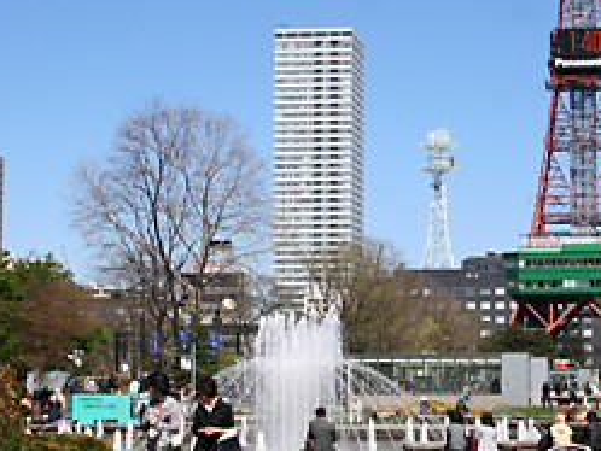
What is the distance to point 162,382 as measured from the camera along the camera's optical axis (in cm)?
1428

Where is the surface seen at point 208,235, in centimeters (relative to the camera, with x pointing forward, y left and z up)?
(5221, 356, -38)

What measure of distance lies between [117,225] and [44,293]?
61.0ft

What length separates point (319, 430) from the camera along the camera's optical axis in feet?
70.3

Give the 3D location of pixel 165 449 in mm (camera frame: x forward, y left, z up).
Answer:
(14083, 1408, -2373)

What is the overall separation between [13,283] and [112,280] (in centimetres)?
714

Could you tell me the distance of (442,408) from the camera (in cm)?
4923

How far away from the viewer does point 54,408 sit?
45.5 metres

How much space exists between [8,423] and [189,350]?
102 ft

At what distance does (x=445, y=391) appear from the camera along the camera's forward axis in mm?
76446

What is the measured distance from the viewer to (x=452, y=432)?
79.4 ft

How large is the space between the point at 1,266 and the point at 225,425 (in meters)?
51.6

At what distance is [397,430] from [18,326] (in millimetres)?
31595

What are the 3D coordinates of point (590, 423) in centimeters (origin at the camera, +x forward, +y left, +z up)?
(2324, -525, -361)

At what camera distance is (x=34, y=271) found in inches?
2870

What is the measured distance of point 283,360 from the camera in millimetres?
36119

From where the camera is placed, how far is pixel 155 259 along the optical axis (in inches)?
2059
